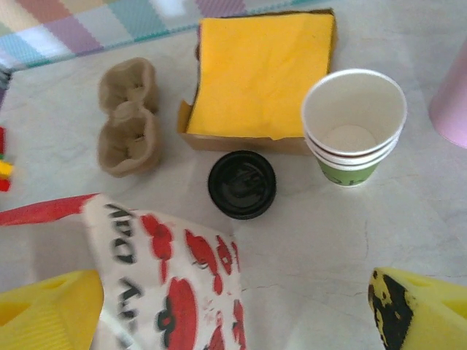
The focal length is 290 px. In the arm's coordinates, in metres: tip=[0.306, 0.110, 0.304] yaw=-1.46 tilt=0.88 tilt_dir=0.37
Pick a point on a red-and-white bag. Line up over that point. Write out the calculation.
Red-and-white bag: at (171, 284)
Going straight down, the gripper lands at: (306, 289)
Gap right in the image ~ -0.079 m
Gap up in the image ~ 0.003 m
Image right, in the arm's axes = (cos(yaw), sin(yaw)) = (cos(-1.46), sin(-1.46)) = (0.111, -0.994)
Image up, in the arm's axes = (-sin(yaw), cos(yaw)) = (0.994, 0.111)
Move = gap right * image right + gap up * image up = -0.079 * (0.111, -0.994) + 0.003 * (0.994, 0.111) = (-0.006, 0.079) m
Goal = tip + move = (0.306, 0.110) + (-0.006, 0.079) = (0.300, 0.189) m
Length of the move = sqrt((-0.006)**2 + 0.079**2) = 0.079 m
Lined up before moving (within 0.02 m)? 0.079 >= 0.02, so no
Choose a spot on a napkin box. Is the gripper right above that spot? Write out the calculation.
Napkin box: at (255, 73)
Going straight down, the gripper lands at: (306, 289)
Gap right in the image ~ -0.038 m
Gap up in the image ~ 0.305 m
Image right, in the arm's axes = (cos(yaw), sin(yaw)) = (cos(-1.46), sin(-1.46)) = (0.111, -0.994)
Image up, in the arm's axes = (-sin(yaw), cos(yaw)) = (0.994, 0.111)
Move = gap right * image right + gap up * image up = -0.038 * (0.111, -0.994) + 0.305 * (0.994, 0.111) = (0.299, 0.072) m
Goal = tip + move = (0.306, 0.110) + (0.299, 0.072) = (0.605, 0.182) m
Length of the move = sqrt(0.299**2 + 0.072**2) = 0.308 m
Lined up (within 0.02 m)? 0.308 >= 0.02, so no
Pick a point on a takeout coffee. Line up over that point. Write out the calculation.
Takeout coffee: at (354, 131)
Going straight down, the gripper lands at: (306, 289)
Gap right in the image ~ 0.078 m
Gap up in the image ~ 0.171 m
Image right, in the arm's axes = (cos(yaw), sin(yaw)) = (cos(-1.46), sin(-1.46)) = (0.111, -0.994)
Image up, in the arm's axes = (-sin(yaw), cos(yaw)) = (0.994, 0.111)
Move = gap right * image right + gap up * image up = 0.078 * (0.111, -0.994) + 0.171 * (0.994, 0.111) = (0.179, -0.059) m
Goal = tip + move = (0.306, 0.110) + (0.179, -0.059) = (0.485, 0.051) m
Length of the move = sqrt(0.179**2 + (-0.059)**2) = 0.188 m
Lined up before moving (within 0.02 m)? 0.188 >= 0.02, so no
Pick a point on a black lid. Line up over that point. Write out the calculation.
Black lid: at (242, 184)
Going straight down, the gripper lands at: (306, 289)
Gap right in the image ~ -0.069 m
Gap up in the image ~ 0.134 m
Image right, in the arm's axes = (cos(yaw), sin(yaw)) = (cos(-1.46), sin(-1.46)) = (0.111, -0.994)
Image up, in the arm's axes = (-sin(yaw), cos(yaw)) = (0.994, 0.111)
Move = gap right * image right + gap up * image up = -0.069 * (0.111, -0.994) + 0.134 * (0.994, 0.111) = (0.126, 0.083) m
Goal = tip + move = (0.306, 0.110) + (0.126, 0.083) = (0.432, 0.193) m
Length of the move = sqrt(0.126**2 + 0.083**2) = 0.151 m
Lined up before moving (within 0.02 m)? 0.151 >= 0.02, so no
